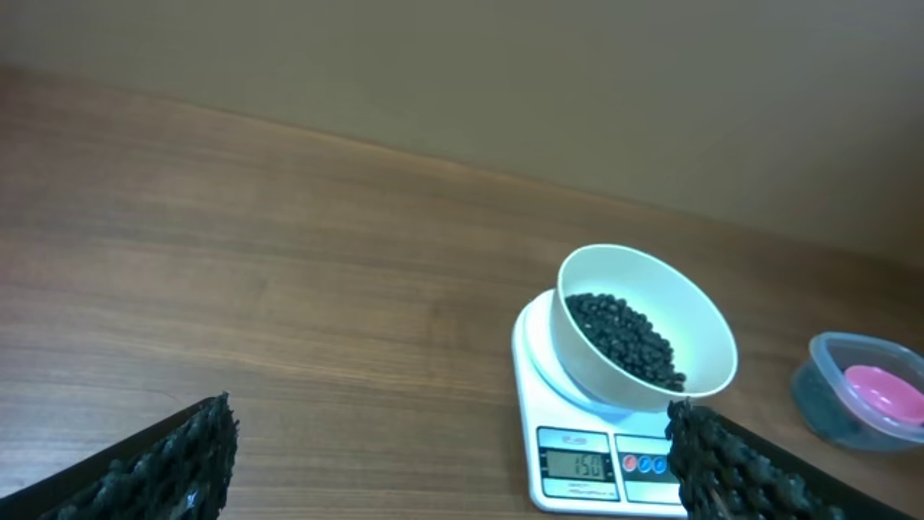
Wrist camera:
How far does the scale at (x=598, y=447) sit to either side of the jaws in mm? Reply in plain English.
Centering the tool tip on the scale at (x=598, y=447) calls for a sideways translation of 114 mm to the right.
Left/right offset of the white bowl at (x=611, y=269) with respect to the end effector in mm? Reply in plain English.
The horizontal offset in the image from the tool tip to the white bowl at (x=611, y=269) is 149 mm to the right.
How deep is the white bowl at (x=611, y=269) relative to the fingertips, in the gripper's pointing direction in mm? Reply in plain English.
Moving straight along its axis, the tool tip reaches the level of the white bowl at (x=611, y=269) after 354 mm.
Where is the scale at (x=598, y=447) vertically relative to where my hand is pointing, in the wrist camera image in mm? Reply in plain English.
The TCP, moving up or down in the tool frame to center on the scale at (x=598, y=447), needs to go 242 mm down.
Estimate depth: the scale at (x=598, y=447). (Unit: mm) Reply in plain English.
The scene depth at the scale at (x=598, y=447) is 394 mm.
